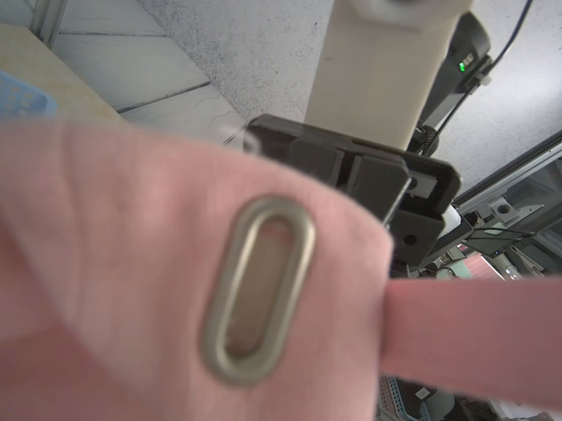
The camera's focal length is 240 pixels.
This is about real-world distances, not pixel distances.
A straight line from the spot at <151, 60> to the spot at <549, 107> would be 93 cm long.
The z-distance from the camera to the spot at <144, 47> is 57 cm.
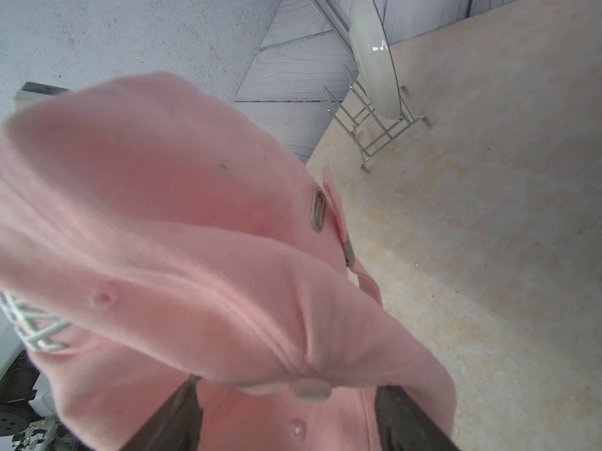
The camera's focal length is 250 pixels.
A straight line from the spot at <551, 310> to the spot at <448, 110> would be 29 cm long.
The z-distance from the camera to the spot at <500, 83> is 36 cm.
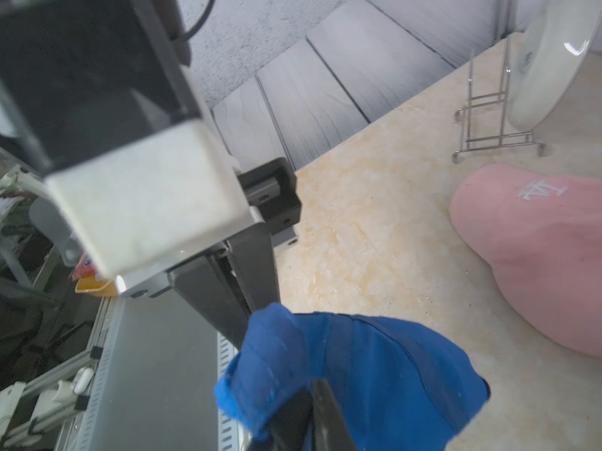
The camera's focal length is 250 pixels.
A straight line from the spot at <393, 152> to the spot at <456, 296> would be 30 cm long.
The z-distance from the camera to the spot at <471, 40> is 59 cm.
